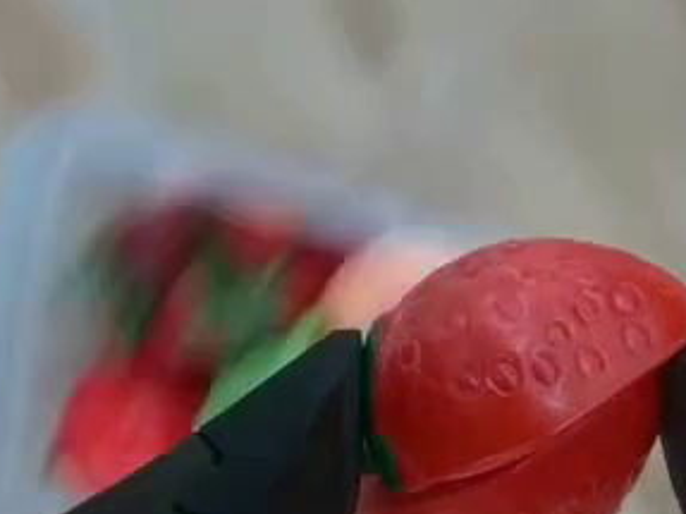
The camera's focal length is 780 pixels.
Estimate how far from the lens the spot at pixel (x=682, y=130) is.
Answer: Roughly 10.1 inches
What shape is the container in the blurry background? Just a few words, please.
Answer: Roughly rectangular with rounded corners
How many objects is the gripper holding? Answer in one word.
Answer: One
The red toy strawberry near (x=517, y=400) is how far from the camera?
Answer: Roughly 3.4 inches
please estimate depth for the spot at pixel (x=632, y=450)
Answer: Roughly 3.7 inches
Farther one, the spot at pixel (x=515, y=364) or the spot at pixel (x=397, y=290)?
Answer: The spot at pixel (x=397, y=290)
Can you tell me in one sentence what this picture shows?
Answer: A black gripper holds a red toy that looks like a strawberry, with a blurry translucent container of red, green and peach-colored items behind it.
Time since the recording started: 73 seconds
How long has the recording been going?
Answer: The recording has been going for 73 seconds.
